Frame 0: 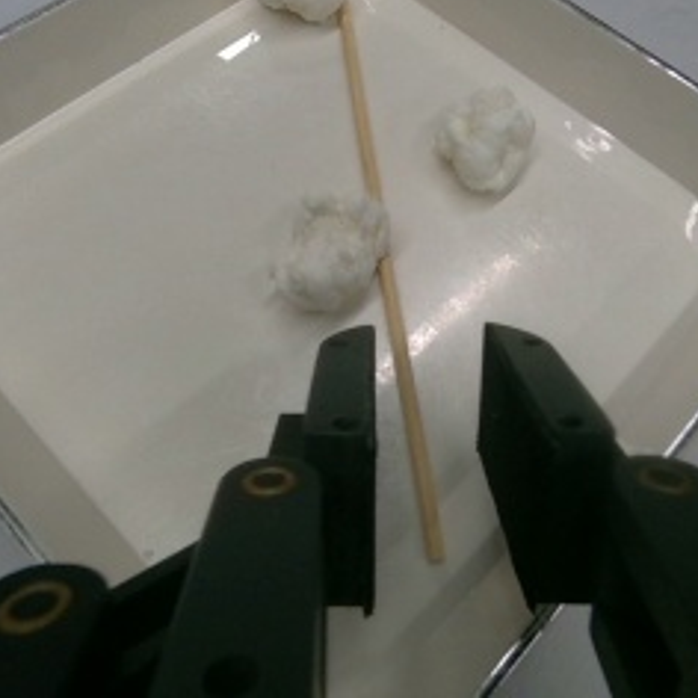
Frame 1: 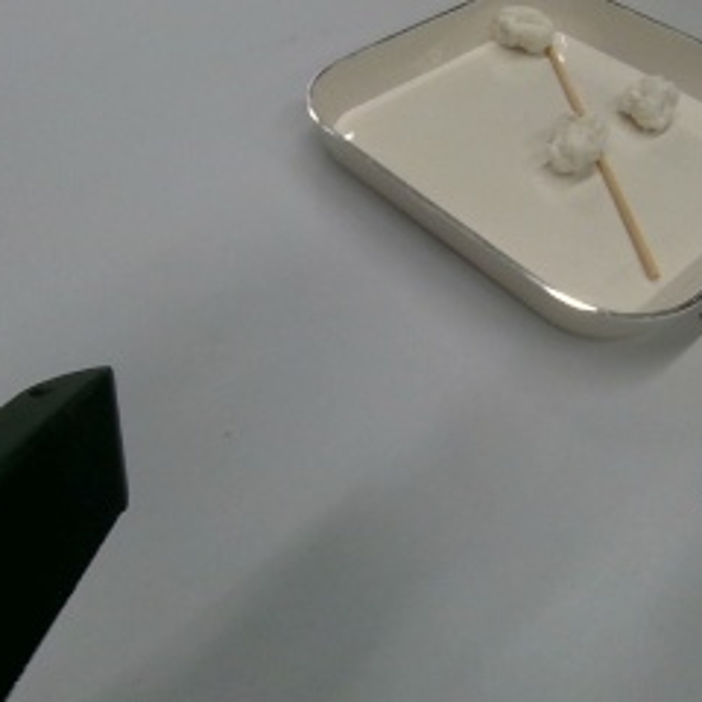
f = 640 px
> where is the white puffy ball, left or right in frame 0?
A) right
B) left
A
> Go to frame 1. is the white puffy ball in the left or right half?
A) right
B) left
A
